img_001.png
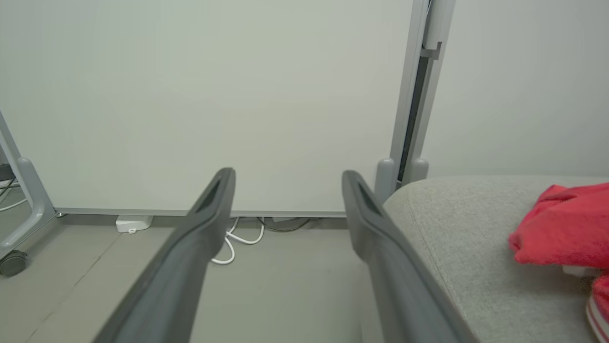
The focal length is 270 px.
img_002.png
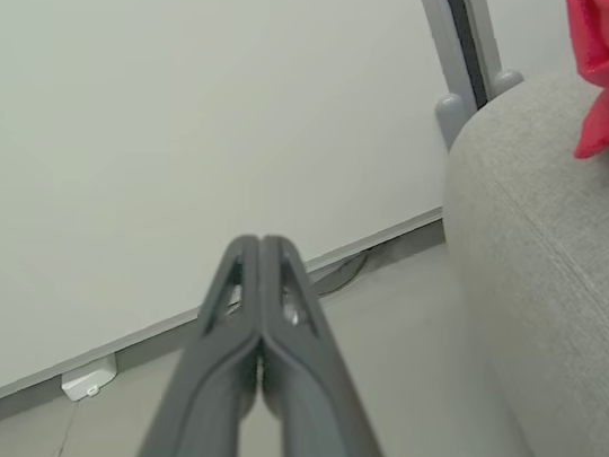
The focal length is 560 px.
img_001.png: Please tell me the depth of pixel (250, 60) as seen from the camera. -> 0.557 m.
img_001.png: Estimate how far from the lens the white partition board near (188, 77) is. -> 0.572 m.
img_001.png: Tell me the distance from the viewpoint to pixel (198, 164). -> 0.681 m.
